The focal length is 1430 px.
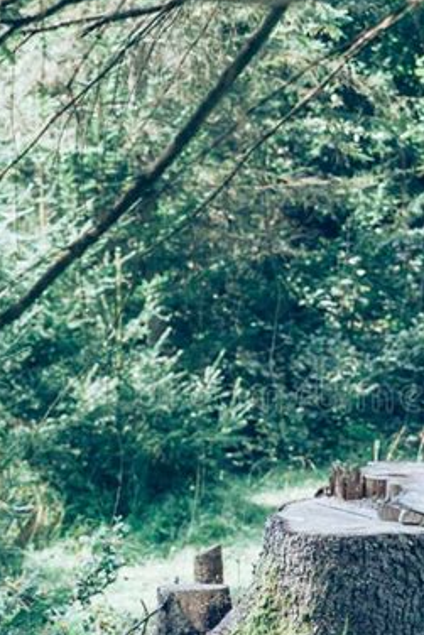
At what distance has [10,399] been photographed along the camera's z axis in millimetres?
9920

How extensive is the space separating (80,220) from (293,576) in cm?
661

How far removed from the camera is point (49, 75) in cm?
1103

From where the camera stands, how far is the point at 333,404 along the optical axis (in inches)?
515

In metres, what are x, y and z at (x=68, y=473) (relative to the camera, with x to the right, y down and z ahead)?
(-1.02, 1.11, 10.20)

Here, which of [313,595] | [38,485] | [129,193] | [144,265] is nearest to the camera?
[129,193]

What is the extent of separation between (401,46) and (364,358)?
3.89 metres

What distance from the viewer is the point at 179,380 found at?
38.2ft

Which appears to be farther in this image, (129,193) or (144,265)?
(144,265)

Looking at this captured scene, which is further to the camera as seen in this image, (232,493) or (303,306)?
(303,306)

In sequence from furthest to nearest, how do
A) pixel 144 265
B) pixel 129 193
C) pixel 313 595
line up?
pixel 144 265, pixel 313 595, pixel 129 193

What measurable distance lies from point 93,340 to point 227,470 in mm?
2492

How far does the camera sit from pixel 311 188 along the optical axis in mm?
13055

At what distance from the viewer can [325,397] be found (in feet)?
43.2

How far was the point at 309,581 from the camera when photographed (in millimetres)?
4046

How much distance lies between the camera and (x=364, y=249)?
14340 millimetres

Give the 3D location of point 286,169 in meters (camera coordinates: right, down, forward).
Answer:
(0.72, -1.42, 13.81)

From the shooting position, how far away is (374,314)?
47.5ft

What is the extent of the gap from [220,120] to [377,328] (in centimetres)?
329

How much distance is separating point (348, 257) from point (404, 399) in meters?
1.54

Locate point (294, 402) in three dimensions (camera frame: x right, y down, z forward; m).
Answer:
(0.76, 0.78, 13.08)

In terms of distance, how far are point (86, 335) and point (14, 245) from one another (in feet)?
5.94
